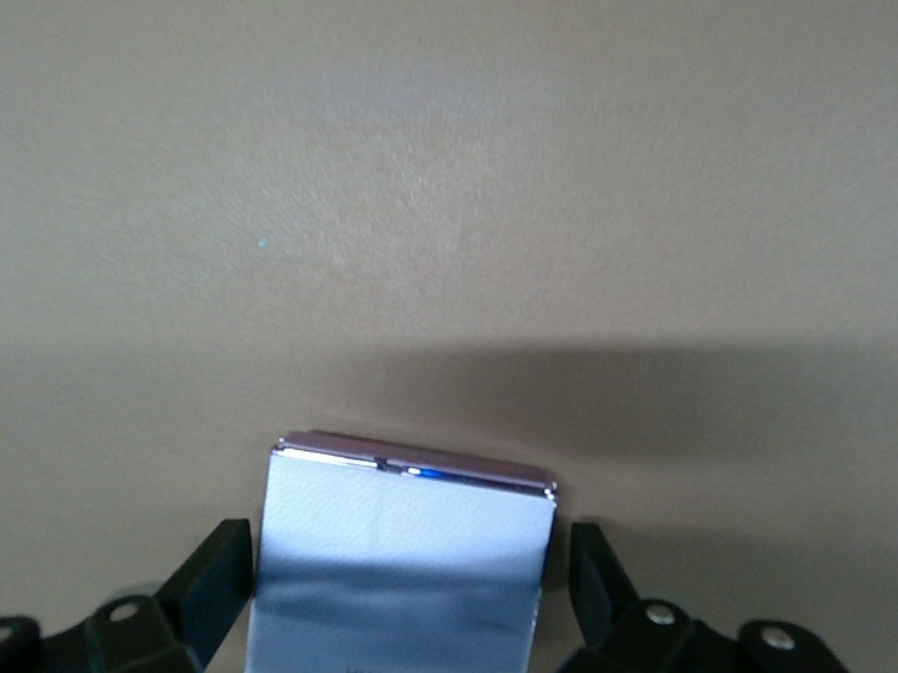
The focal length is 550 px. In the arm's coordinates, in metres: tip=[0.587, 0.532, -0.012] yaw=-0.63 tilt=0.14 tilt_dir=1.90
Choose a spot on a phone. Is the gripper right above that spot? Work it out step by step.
Phone: pixel (400, 561)
Spot straight below the gripper: (416, 536)
Gap right in the image ≈ 0.001 m
Gap up in the image ≈ 0.004 m
Image right, in the arm's axes = (cos(yaw), sin(yaw)) = (cos(-0.63), sin(-0.63)) = (0.808, -0.589)
Image up, in the arm's axes = (-sin(yaw), cos(yaw)) = (0.589, 0.808)
Move = gap right · image right + gap up · image up = 0.001 · (0.808, -0.589) + 0.004 · (0.589, 0.808) = (0.003, 0.003) m
Target = tip + move = (0.587, 0.532) + (0.003, 0.003) = (0.590, 0.535) m
Distance to move = √(0.003² + 0.003²) = 0.004 m
Lined up (within 0.02 m)? 0.004 < 0.02, so yes
